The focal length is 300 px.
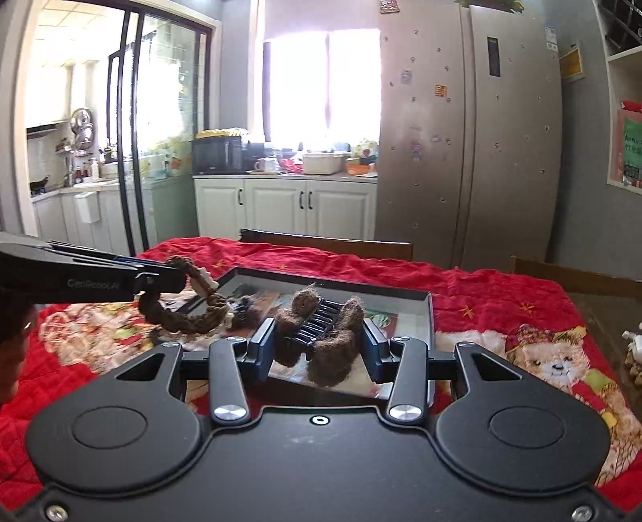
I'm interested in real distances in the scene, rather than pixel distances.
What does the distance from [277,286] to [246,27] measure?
243.6 centimetres

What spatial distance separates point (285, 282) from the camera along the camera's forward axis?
47.5 centimetres

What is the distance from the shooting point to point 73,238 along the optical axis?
264.6 cm

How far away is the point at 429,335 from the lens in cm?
33.5

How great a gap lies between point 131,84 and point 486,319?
2098 millimetres

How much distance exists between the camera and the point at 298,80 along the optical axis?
207.6 cm

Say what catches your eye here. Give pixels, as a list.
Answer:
- band (189, 317)

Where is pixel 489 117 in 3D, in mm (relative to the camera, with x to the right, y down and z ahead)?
(766, -603, 1085)

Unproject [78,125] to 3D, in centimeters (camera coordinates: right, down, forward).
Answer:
(-298.9, -158.5, 256.3)

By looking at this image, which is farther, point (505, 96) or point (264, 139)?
point (264, 139)

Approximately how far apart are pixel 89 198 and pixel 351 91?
253.0cm

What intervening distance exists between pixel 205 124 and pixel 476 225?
2.15 m

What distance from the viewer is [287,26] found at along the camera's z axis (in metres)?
1.90

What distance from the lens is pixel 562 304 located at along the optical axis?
1.316ft

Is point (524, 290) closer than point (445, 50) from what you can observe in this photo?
Yes

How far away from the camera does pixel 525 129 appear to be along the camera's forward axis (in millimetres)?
1042

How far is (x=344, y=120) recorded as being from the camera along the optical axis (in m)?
2.07

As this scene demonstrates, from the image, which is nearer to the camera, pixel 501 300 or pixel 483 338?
pixel 483 338
